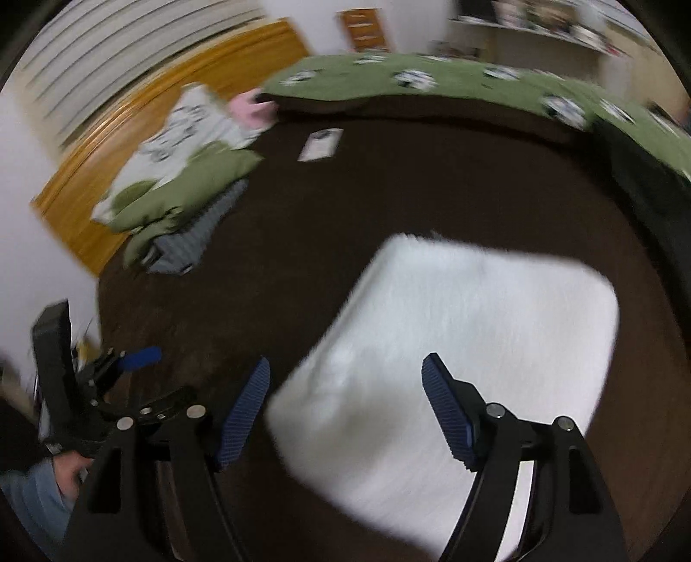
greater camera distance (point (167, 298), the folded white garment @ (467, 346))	Point (167, 298)
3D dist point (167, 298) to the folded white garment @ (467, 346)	53cm
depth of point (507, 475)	5cm
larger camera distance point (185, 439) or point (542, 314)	Point (542, 314)
